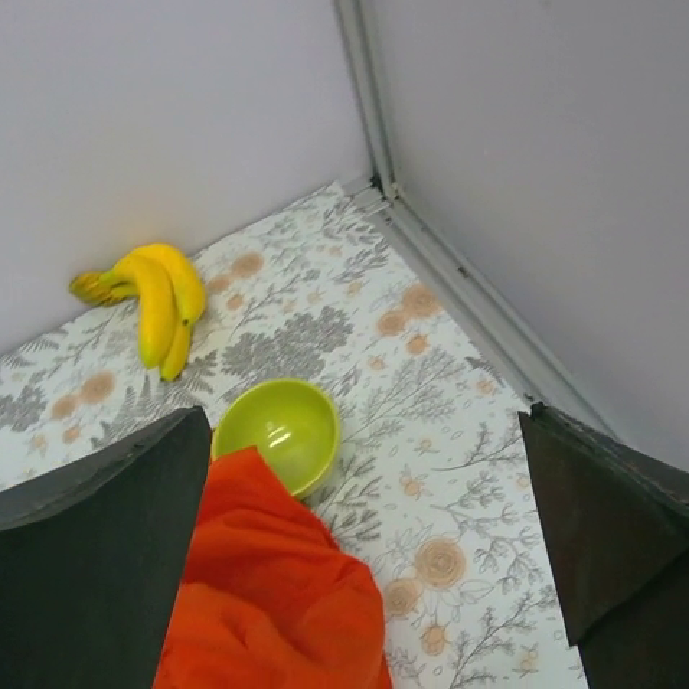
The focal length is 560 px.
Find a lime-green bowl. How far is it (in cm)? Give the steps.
Position in the image: (287, 418)
Opposite edges: (231, 406), (335, 456)
Apparent span = sqrt((335 - 231)^2 + (456 - 406)^2) = 115 px
True span ≈ 10.3 cm
Distance from the camera = focal length * true span / apparent span = 560 * 10.3 / 115 = 50.2 cm
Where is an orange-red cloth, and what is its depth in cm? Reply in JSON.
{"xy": [277, 611], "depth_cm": 37.2}
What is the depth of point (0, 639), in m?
0.070
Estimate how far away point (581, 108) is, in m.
0.351
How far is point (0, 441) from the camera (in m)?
0.594
